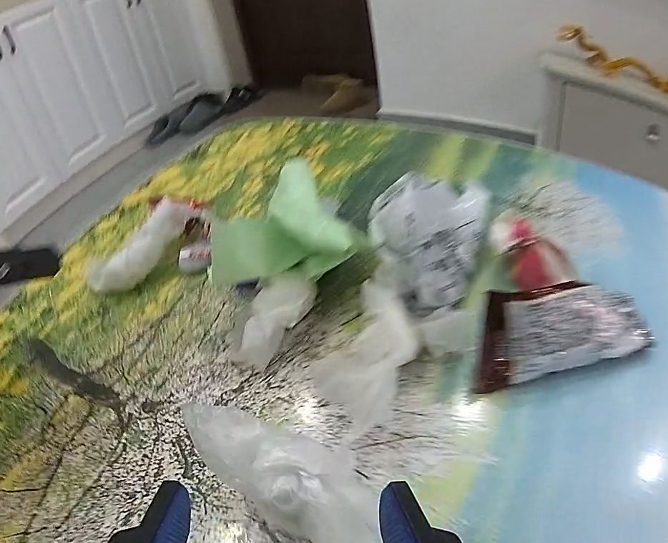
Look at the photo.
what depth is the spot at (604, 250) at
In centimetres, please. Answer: roughly 27.0 centimetres
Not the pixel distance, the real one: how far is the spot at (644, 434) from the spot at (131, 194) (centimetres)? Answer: roughly 46.3 centimetres
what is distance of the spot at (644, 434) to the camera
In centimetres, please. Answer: roughly 16.2 centimetres
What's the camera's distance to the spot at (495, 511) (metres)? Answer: roughly 0.145 metres
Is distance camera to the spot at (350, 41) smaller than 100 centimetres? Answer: no
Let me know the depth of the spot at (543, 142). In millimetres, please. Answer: roughly 1175 millimetres
